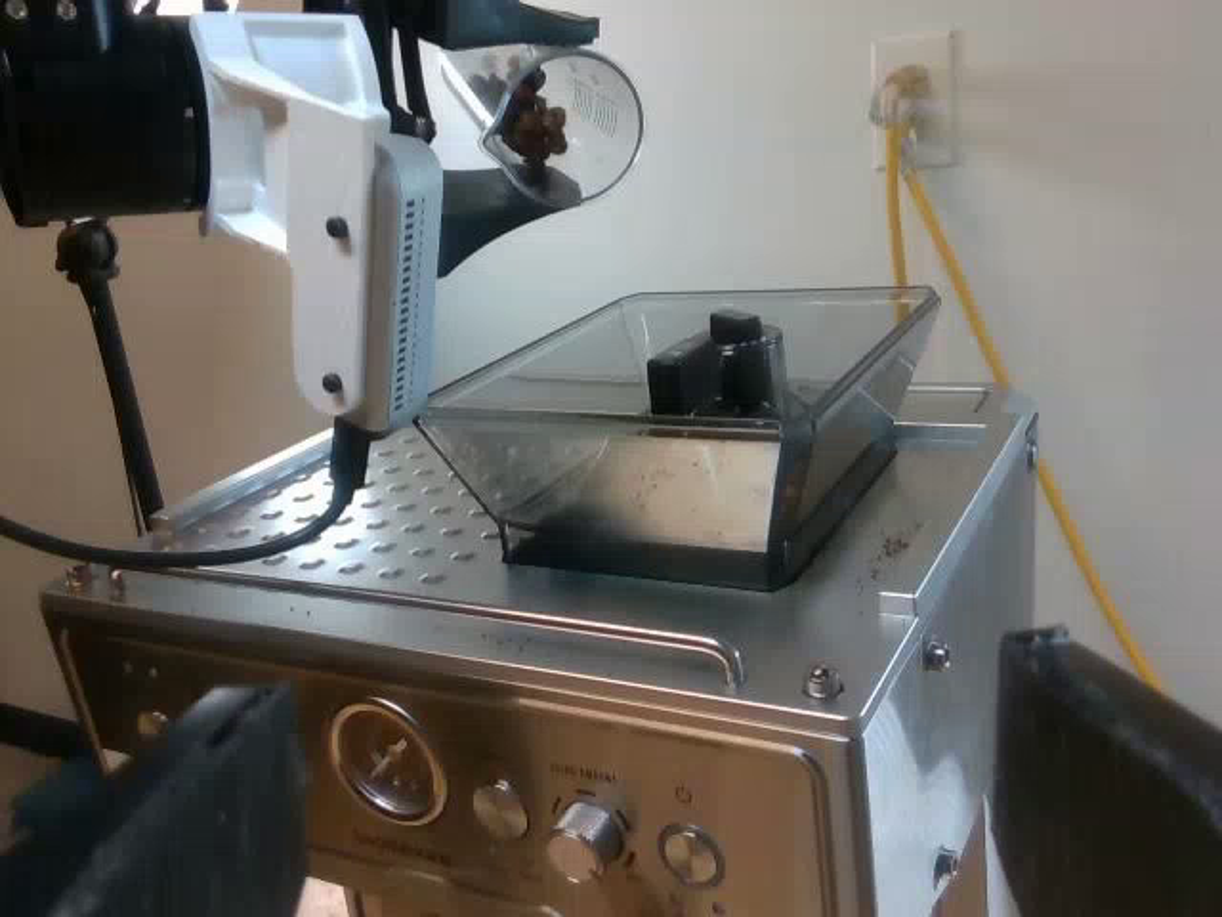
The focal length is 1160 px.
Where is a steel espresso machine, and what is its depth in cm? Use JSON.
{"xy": [646, 625], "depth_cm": 32.8}
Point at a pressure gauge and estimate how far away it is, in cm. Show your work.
Location: (384, 759)
Opposite edges: (353, 705), (421, 825)
Span in the image = √((421 - 353)² + (825 - 705)²) = 138 px
True span ≈ 4.2 cm
Depth = focal length × true span / span in the image = 1160 × 4.2 / 138 = 35.3 cm
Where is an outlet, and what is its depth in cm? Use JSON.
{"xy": [936, 132], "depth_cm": 107.5}
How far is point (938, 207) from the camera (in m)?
1.096
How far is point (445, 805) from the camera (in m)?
0.345
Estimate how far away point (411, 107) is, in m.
0.355
